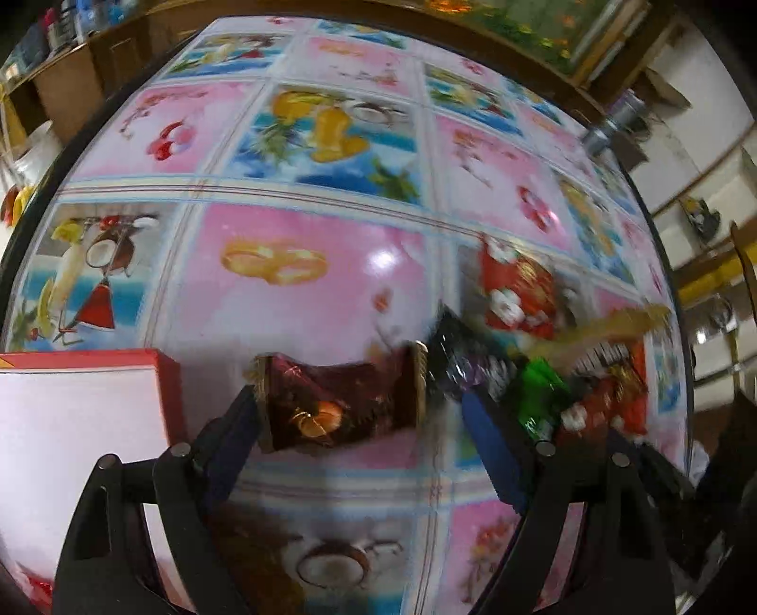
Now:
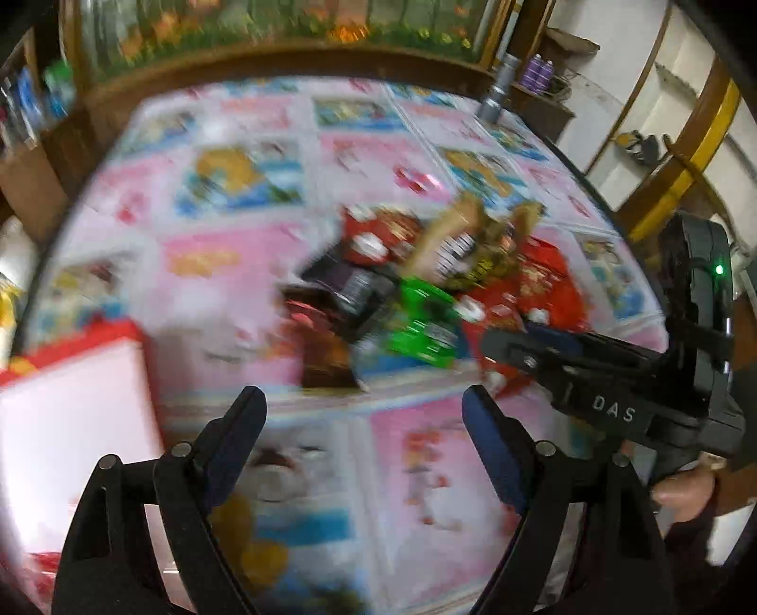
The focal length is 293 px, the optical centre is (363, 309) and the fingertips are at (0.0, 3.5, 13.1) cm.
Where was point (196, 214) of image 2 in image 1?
[267, 175]
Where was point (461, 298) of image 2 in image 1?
[573, 403]
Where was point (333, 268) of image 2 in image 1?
[473, 337]
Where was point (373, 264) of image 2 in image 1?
[506, 332]
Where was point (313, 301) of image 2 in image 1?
[434, 366]
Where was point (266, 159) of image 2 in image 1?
[370, 124]
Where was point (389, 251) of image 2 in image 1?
[524, 318]
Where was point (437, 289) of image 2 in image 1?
[561, 381]
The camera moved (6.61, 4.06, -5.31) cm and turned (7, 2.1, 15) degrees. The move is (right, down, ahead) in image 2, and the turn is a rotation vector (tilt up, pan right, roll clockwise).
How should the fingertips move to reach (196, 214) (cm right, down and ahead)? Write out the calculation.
Match in image 1: (267, 175)
Lens distortion: too large to triangulate
Depth ≈ 22.0 cm
Right of the camera ≈ -14.9 cm
Down from the camera ≈ -8.6 cm
Offset = (right, down, depth) − fingertips = (-14.9, -8.6, 22.0) − (0.0, 3.5, 13.1) = (-14.9, -12.1, 8.9) cm
If I closed now, would that point be between the fingertips? no
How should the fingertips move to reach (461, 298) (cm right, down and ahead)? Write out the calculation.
Match in image 1: (573, 403)
Lens distortion: too large to triangulate
Depth ≈ 18.8 cm
Right of the camera ≈ 6.5 cm
Down from the camera ≈ -0.7 cm
Offset = (right, down, depth) − fingertips = (6.5, -0.7, 18.8) − (0.0, 3.5, 13.1) = (6.5, -4.2, 5.7) cm
If I closed now, would that point be between the fingertips? no
